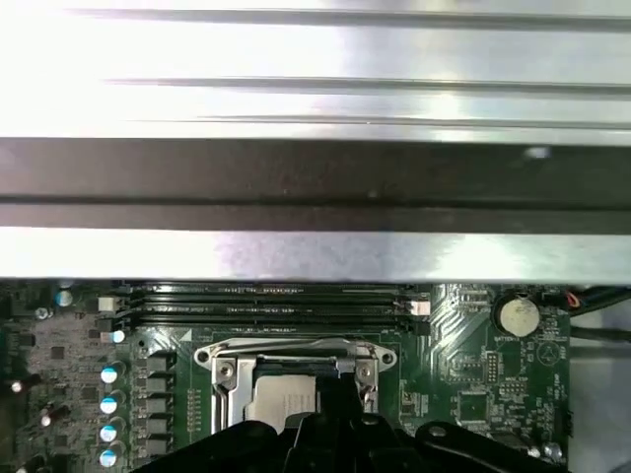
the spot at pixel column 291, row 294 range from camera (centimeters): 19.3
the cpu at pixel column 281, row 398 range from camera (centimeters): 19.2
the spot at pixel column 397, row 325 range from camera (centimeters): 19.9
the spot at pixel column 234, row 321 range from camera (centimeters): 19.8
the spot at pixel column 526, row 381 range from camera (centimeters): 20.2
